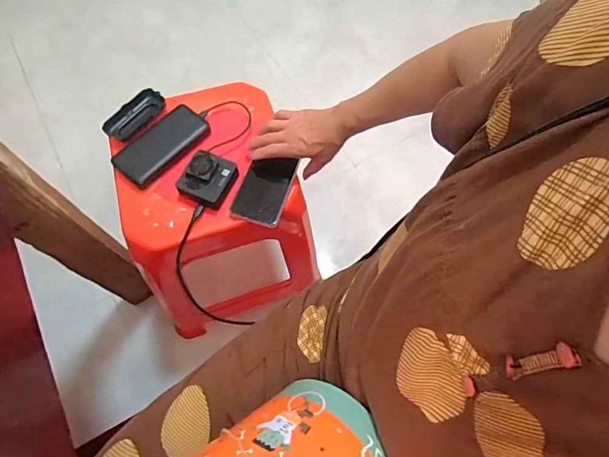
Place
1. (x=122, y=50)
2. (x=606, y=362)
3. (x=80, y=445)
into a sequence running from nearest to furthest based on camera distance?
(x=606, y=362), (x=80, y=445), (x=122, y=50)

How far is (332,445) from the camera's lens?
0.312 m

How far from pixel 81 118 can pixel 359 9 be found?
3.682 ft

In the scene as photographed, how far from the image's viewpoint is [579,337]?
192mm

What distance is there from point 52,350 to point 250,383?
0.873 metres

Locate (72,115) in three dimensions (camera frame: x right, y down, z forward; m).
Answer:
(-0.729, -0.359, 1.246)

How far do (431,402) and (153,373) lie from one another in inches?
32.80

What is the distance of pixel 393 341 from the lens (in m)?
0.301

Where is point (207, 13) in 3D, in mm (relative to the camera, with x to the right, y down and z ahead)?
(-354, -785, 1395)

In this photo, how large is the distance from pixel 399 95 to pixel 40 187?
0.493m

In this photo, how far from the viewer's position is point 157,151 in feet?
2.177

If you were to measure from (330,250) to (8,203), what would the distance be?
2.528ft

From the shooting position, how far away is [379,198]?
118.9 centimetres

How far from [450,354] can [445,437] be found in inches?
2.04

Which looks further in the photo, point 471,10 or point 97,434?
point 471,10

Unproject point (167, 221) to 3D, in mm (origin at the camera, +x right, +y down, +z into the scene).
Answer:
(-216, -14, 641)

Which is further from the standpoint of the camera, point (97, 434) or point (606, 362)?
point (97, 434)

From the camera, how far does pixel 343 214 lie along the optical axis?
1.180 meters

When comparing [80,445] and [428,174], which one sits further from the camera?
[428,174]

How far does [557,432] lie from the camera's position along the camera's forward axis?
0.201 metres

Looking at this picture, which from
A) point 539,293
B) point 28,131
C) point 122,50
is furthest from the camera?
point 122,50

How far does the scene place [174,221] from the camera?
642 millimetres

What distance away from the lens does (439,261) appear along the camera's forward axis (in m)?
0.261
